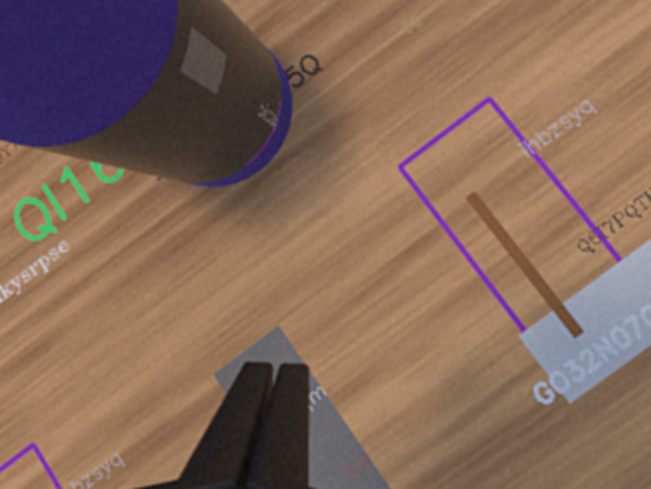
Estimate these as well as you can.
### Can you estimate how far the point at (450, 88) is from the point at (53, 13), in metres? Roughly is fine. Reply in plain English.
The distance from the point at (53, 13) to the point at (450, 88) is 0.14 m.

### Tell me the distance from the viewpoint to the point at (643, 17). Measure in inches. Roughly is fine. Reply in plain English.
From where the picture was taken, the point at (643, 17) is about 8 in away.

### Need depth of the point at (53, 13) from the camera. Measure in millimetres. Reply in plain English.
Along the camera's viewing axis, the point at (53, 13) is 101 mm out.

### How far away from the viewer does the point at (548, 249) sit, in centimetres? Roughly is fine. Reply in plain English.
Relative to the camera, the point at (548, 249) sits at a depth of 20 cm.

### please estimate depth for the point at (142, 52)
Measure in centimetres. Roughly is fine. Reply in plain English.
The range from the camera to the point at (142, 52) is 12 cm.

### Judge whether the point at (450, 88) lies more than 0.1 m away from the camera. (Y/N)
Y

